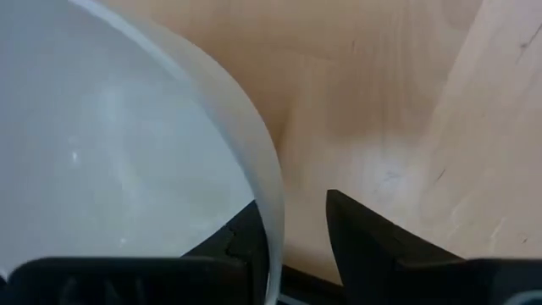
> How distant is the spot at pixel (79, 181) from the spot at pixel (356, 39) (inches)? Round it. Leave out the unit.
6
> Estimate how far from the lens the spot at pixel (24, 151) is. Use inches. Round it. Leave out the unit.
5
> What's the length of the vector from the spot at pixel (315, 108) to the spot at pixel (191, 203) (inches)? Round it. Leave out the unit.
3
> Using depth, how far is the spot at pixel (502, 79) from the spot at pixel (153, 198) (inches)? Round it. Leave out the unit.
7
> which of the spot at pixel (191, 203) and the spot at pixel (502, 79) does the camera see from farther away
spot at pixel (191, 203)
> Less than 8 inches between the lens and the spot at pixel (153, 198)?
yes
